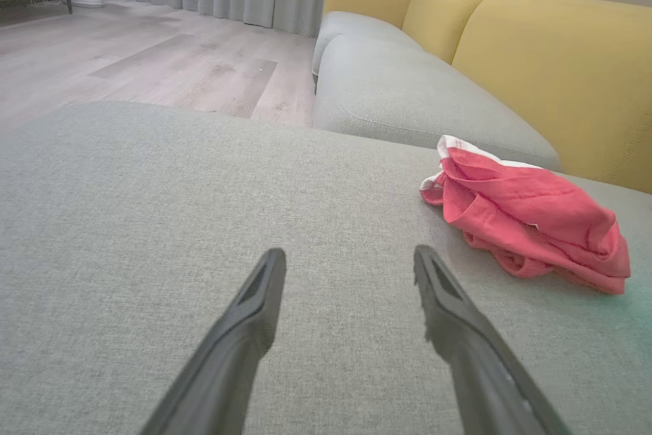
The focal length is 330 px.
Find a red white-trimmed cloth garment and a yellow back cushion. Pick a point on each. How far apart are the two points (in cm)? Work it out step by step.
Red white-trimmed cloth garment: at (527, 218), depth ≈ 25.2 cm
Yellow back cushion: at (644, 84), depth ≈ 63.8 cm
Offset in the image plane ≈ 54.1 cm
Depth offset = 63.8 - 25.2 = 38.6 cm
Distance = √(offset in the image plane² + depth offset²) = √(54.1² + 38.6²) = 66.5 cm
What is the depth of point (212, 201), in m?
0.273
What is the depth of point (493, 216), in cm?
25.7
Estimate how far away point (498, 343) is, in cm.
7.0
